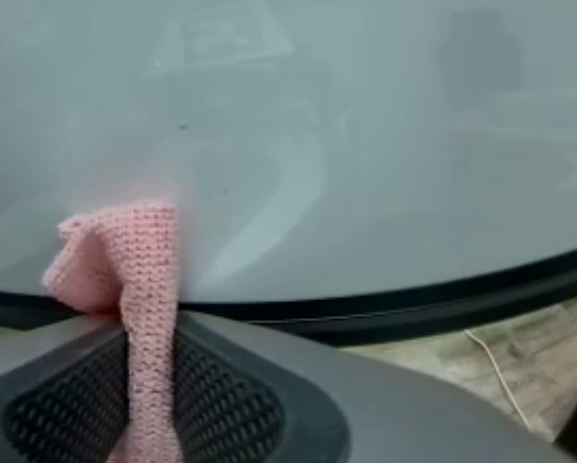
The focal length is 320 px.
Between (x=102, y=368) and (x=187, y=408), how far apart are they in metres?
0.031

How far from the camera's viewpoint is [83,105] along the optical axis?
82mm

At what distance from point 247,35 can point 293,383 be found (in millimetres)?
90

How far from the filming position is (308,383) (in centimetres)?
7.8

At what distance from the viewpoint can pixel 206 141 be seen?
90 millimetres

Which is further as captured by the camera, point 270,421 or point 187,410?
point 187,410

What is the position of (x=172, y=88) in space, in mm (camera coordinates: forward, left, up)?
(83, 32, 42)

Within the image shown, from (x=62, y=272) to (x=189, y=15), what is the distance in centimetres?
9.4

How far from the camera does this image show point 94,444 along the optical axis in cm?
7.9

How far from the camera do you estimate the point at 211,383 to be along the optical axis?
0.290 feet

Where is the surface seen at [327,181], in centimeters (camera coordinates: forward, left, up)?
(9.8, -1.2, 1.4)

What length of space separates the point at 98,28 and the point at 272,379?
11.0 cm

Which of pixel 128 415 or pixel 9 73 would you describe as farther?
pixel 128 415

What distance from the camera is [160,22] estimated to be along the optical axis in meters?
0.075

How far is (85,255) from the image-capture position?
9.1cm

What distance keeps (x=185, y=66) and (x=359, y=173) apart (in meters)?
0.060

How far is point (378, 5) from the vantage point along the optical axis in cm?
8.0

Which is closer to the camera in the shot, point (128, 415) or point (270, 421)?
point (270, 421)

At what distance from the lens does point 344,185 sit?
9.9cm

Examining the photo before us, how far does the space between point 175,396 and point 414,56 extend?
127 millimetres

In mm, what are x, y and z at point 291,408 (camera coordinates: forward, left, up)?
(67, -2, -36)
